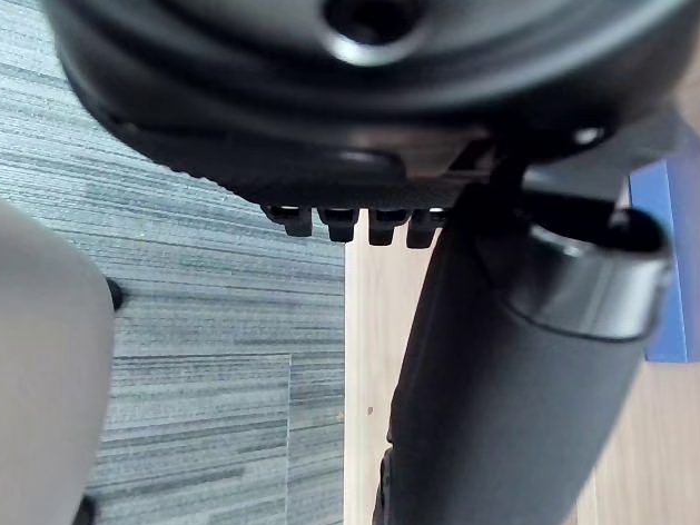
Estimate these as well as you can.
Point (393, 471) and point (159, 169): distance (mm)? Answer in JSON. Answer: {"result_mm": 627}
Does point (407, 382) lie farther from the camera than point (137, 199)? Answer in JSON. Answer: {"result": false}
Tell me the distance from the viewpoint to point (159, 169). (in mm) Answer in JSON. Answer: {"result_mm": 569}
